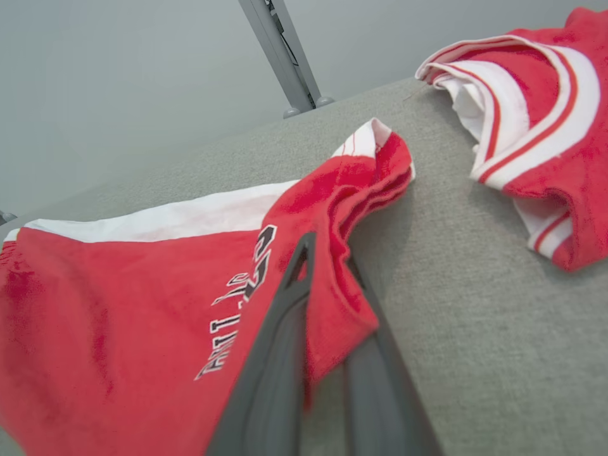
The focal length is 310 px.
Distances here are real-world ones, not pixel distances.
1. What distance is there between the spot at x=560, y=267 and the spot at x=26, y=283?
It comes to 303 mm.
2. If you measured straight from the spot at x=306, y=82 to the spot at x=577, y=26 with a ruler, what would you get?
460 mm
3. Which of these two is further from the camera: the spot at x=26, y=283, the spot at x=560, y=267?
The spot at x=26, y=283 is the more distant one.
